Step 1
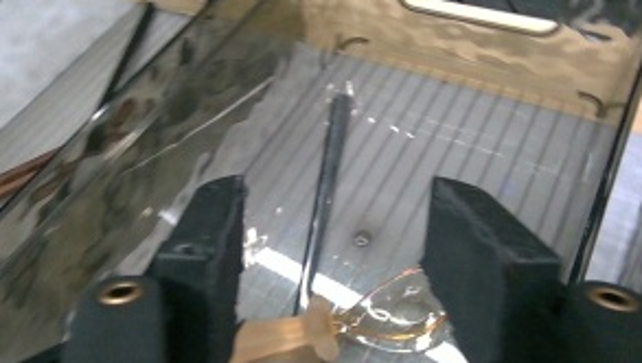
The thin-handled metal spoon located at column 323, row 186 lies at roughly 24.1 centimeters from the camera.
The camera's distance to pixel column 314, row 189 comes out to 24.1 centimeters.
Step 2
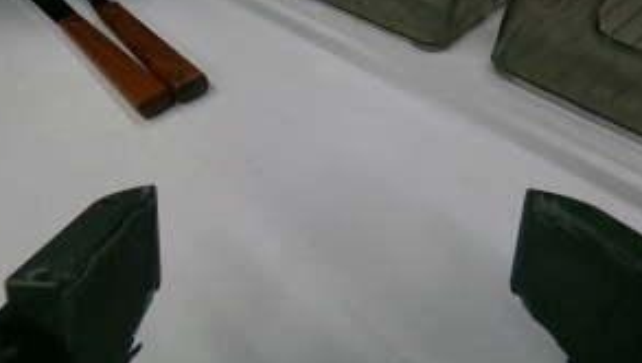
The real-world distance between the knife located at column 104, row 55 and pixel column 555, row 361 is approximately 21.6 centimeters.
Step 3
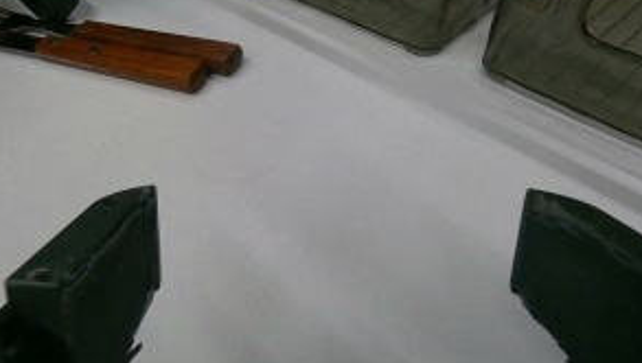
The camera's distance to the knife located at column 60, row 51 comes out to 23.4 centimeters.
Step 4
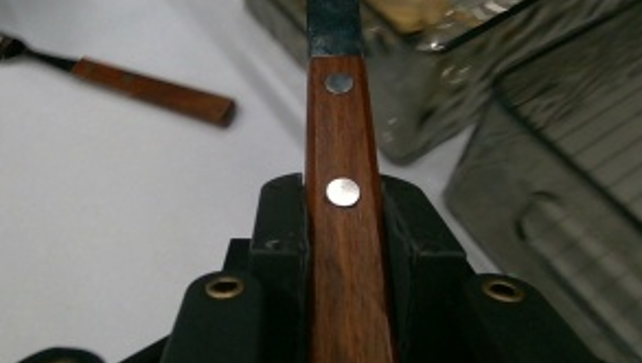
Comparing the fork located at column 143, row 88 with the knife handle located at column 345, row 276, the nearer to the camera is the knife handle.
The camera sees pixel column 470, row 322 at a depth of 6.6 centimeters.
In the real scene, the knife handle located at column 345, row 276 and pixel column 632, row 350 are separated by 13.1 centimeters, point to point.
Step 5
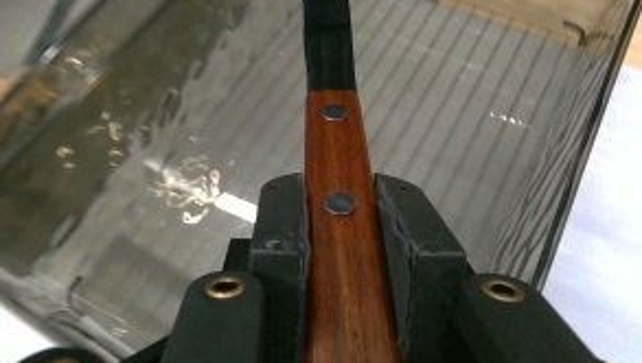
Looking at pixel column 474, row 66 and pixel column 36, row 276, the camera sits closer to pixel column 36, row 276.
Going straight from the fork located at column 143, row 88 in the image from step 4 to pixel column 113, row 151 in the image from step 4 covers 3.7 centimeters.
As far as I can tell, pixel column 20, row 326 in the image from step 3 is 6.0 centimeters from the camera.
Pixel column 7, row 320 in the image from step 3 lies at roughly 6.0 centimeters from the camera.
